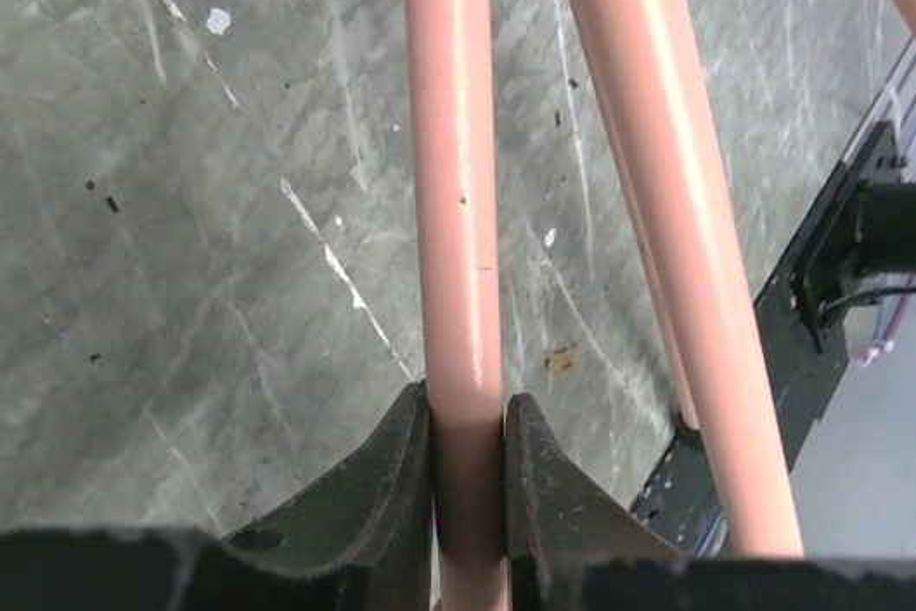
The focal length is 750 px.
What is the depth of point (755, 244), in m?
0.424
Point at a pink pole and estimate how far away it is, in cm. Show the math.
Position in the image: (473, 604)
Endpoints: (423, 311), (497, 309)
Size in the image = √((497 − 423)² + (311 − 309)²) = 74 px
Actual size ≈ 1.2 cm
Distance from the camera = focal length × actual size ÷ size in the image = 750 × 1.2 ÷ 74 = 12.2 cm
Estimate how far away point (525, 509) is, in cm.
8.7
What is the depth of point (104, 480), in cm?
17.7
